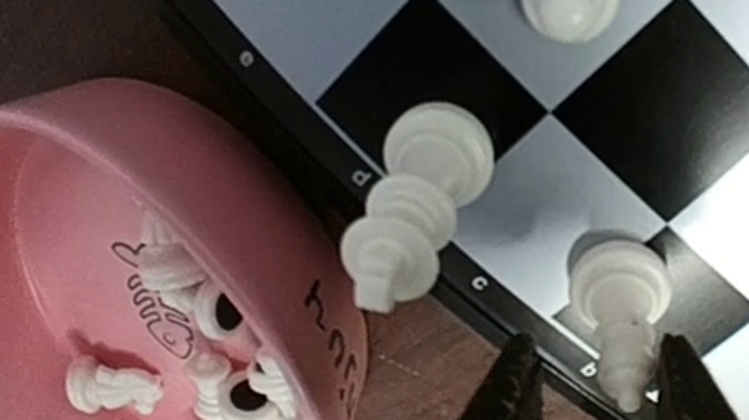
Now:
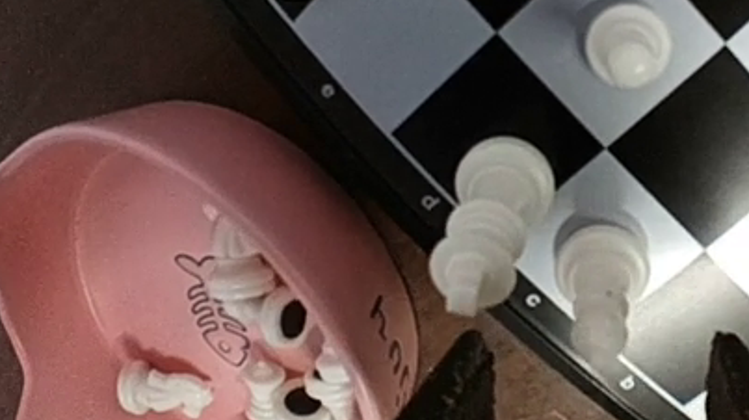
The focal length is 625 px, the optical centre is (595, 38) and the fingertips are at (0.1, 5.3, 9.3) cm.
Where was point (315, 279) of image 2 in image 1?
[236, 267]
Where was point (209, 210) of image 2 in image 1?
[135, 196]
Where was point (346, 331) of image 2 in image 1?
[273, 322]
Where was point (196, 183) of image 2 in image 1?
[112, 168]
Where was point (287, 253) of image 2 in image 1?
[205, 241]
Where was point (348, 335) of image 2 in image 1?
[275, 326]
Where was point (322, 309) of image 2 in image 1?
[245, 299]
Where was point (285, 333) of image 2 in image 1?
[221, 324]
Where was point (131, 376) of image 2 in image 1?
[79, 372]
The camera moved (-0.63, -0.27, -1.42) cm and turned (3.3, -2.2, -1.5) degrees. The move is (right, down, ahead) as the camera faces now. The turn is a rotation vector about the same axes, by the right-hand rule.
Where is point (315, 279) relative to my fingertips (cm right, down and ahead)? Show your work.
Same point in image 1: (236, 267)
Lens distortion: too large to triangulate
Depth by eye ≈ 10.8 cm
Right of the camera ≈ -5.5 cm
Down from the camera ≈ 4.7 cm
Offset = (right, down, depth) − fingertips = (-5.5, 4.7, 10.8) − (0.1, 5.3, 9.3) = (-5.6, -0.6, 1.5) cm
Would the fingertips close on that exact spot? no
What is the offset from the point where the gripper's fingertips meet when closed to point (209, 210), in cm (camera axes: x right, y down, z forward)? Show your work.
Same point in image 1: (135, 196)
Lens distortion: too large to triangulate
Depth by eye ≈ 12.9 cm
Right of the camera ≈ -9.4 cm
Down from the camera ≈ 4.2 cm
Offset = (right, down, depth) − fingertips = (-9.4, 4.2, 12.9) − (0.1, 5.3, 9.3) = (-9.5, -1.1, 3.6) cm
Would the fingertips close on that exact spot? no
